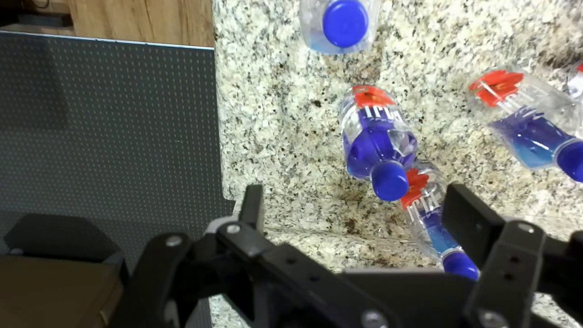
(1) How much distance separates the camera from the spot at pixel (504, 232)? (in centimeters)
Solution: about 11.2 cm
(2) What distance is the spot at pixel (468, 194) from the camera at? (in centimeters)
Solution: about 14.3 cm
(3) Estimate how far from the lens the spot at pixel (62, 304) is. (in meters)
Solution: about 1.575 m
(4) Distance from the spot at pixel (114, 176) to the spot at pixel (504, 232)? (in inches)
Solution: about 69.1 in
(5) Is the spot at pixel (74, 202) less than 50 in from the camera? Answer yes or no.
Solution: no
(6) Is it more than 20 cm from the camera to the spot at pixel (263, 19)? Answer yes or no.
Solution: yes
